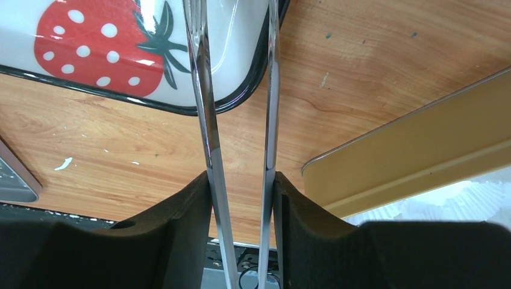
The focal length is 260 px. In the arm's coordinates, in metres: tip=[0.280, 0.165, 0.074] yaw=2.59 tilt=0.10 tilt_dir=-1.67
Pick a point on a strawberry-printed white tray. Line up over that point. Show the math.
Strawberry-printed white tray: pixel (103, 47)
Going straight down, the gripper lands at: (248, 117)
Error right in the picture ≈ -0.083 m
Error up in the picture ≈ 0.053 m
Picture right, in the arm's axes = (cos(yaw), sin(yaw)) = (cos(2.59), sin(2.59)) = (-0.852, 0.524)
Picture up, in the arm's axes = (-sin(yaw), cos(yaw)) = (-0.524, -0.852)
Move = error right · picture right + error up · picture up = -0.083 · (-0.852, 0.524) + 0.053 · (-0.524, -0.852) = (0.043, -0.089) m
Target = tip + move = (0.280, 0.165) + (0.043, -0.089) = (0.323, 0.076) m
Distance to move = √(0.043² + (-0.089)²) = 0.099 m
Lined up before the move (within 0.02 m)? 0.099 ≥ 0.02, so no
